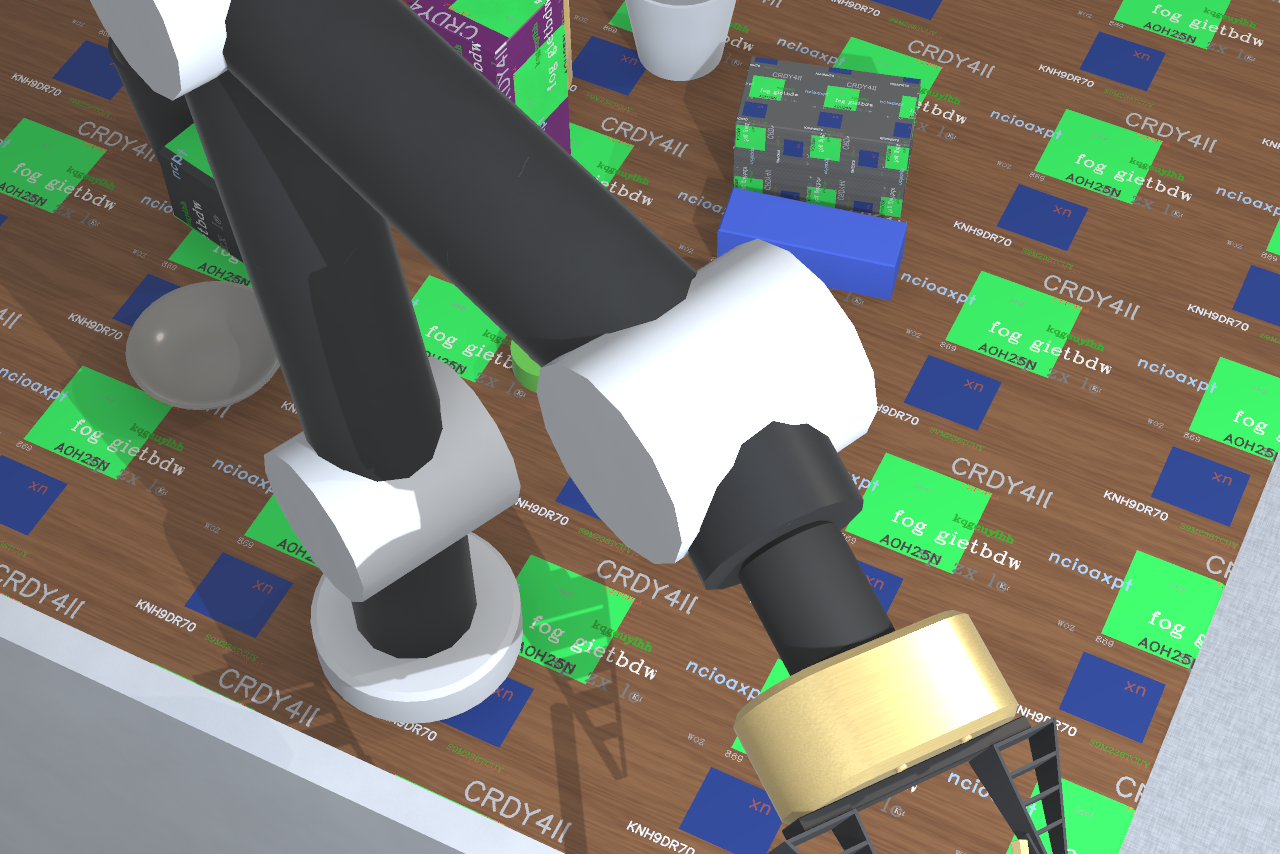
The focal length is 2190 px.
[INFO] depth at the bowl @ (202, 346) (m): 1.49
[INFO] depth of the block @ (819, 239) (m): 1.49
[INFO] the box @ (825, 135) vs the spot at (302, 266) depth delta (m): 0.44
[INFO] farther item, the spot at (859, 828) vs the spot at (868, 812): spot at (868, 812)
[INFO] deeper of the spot at (445, 821) and the spot at (565, 11): spot at (565, 11)
